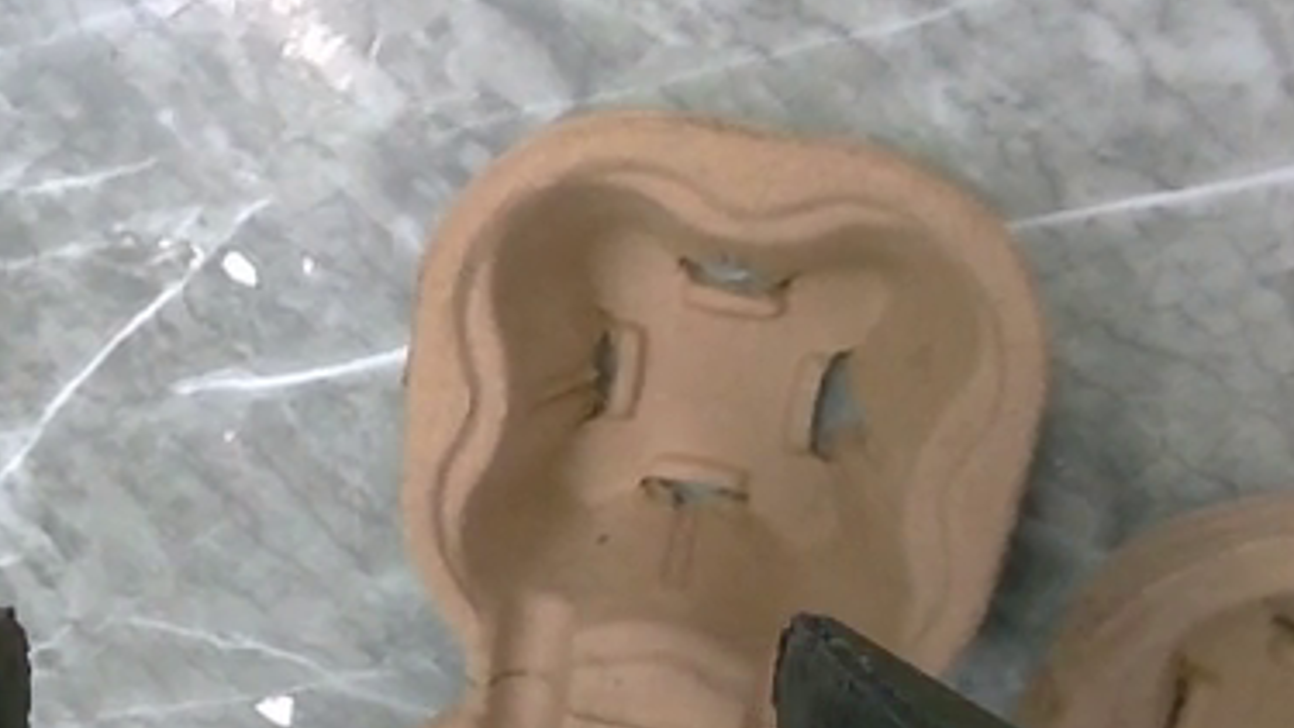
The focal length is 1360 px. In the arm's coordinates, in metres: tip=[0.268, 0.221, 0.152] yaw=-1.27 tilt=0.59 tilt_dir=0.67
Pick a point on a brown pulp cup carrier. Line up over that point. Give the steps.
Brown pulp cup carrier: at (726, 364)
Going straight down, the gripper lands at: (579, 374)
Offset right in the image ≈ 0.026 m
Offset up in the image ≈ -0.001 m
Image right, in the arm's axes = (cos(yaw), sin(yaw)) = (cos(-1.27), sin(-1.27)) = (0.296, -0.955)
Image up, in the arm's axes = (-sin(yaw), cos(yaw)) = (0.955, 0.296)
Move = offset right * image right + offset up * image up = 0.026 * (0.296, -0.955) + (-0.001) * (0.955, 0.296) = (0.007, -0.025) m
New position = tip + move = (0.268, 0.221) + (0.007, -0.025) = (0.275, 0.196) m
Distance to move = sqrt(0.007^2 + (-0.025)^2) = 0.026 m
Lined up before the move (within 0.02 m)? 0.026 >= 0.02, so no
